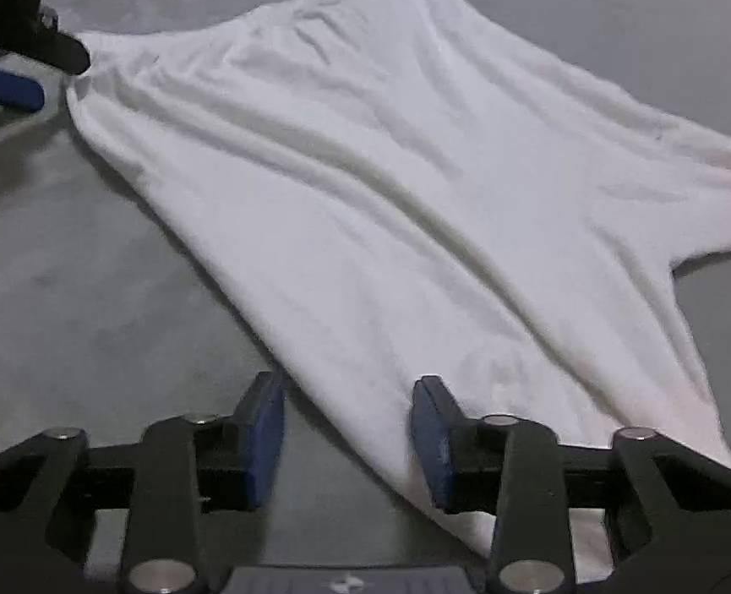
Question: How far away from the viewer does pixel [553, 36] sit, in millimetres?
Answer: Estimated at 377mm.

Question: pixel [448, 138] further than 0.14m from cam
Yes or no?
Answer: Yes

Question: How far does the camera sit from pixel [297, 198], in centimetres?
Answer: Roughly 22.9cm.

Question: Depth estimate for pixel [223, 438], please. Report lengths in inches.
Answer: 3.9in or so.

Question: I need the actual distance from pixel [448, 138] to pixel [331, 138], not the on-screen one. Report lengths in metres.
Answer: Close to 0.050m.

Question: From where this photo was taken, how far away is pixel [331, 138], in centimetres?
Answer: Somewhere near 25.2cm.

